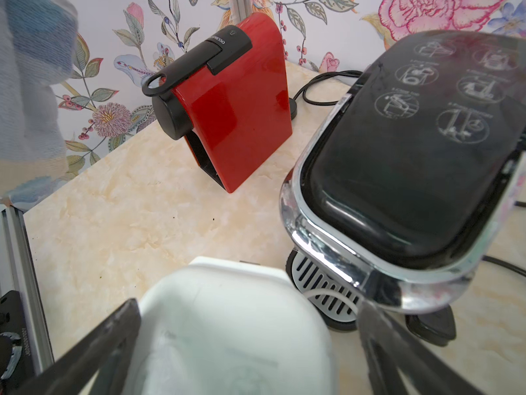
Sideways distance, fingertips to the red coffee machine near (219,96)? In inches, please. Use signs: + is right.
-1.6
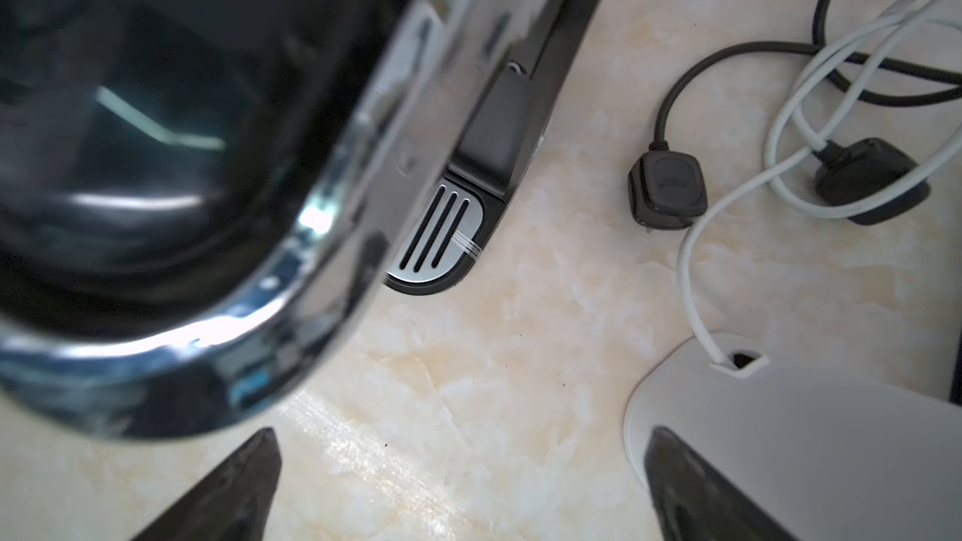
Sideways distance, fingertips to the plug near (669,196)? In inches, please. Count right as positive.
5.0
